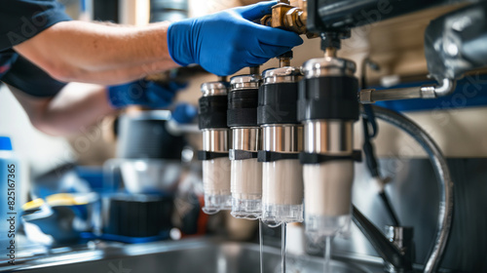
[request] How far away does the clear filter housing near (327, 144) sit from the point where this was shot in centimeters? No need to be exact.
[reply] 75 cm.
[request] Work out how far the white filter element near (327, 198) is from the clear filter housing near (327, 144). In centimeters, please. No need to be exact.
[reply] 7 cm.
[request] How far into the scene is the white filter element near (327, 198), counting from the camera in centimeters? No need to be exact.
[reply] 75 cm.
